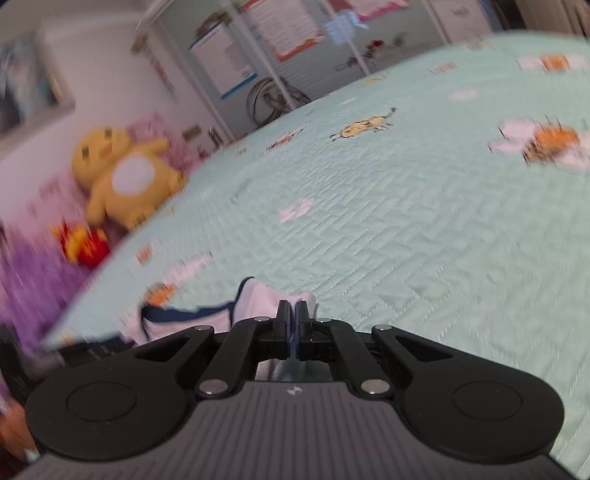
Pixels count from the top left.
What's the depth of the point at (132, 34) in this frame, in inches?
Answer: 60.0 in
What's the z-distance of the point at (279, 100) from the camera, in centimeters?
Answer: 206.9 cm
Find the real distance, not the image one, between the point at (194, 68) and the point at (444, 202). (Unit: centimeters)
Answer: 256.5 cm
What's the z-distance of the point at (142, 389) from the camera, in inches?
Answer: 1.9 in
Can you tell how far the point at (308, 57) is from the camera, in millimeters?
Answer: 1784 mm
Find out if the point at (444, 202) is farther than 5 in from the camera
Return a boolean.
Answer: True
